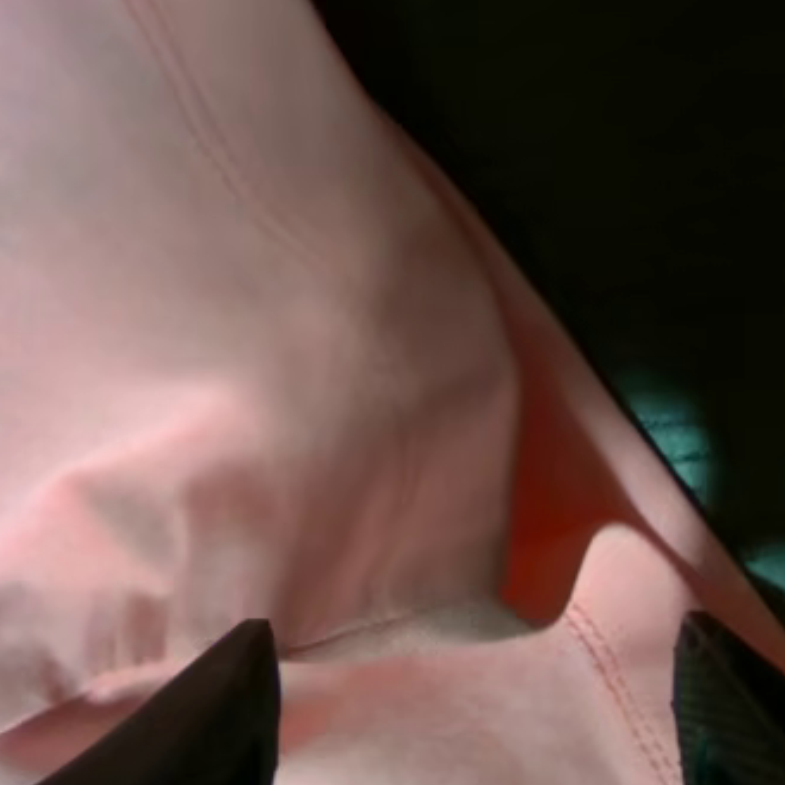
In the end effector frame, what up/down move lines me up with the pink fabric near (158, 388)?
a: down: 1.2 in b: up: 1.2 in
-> b
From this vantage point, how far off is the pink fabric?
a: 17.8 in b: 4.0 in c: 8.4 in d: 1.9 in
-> b
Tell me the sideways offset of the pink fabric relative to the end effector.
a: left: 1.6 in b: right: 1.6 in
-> a
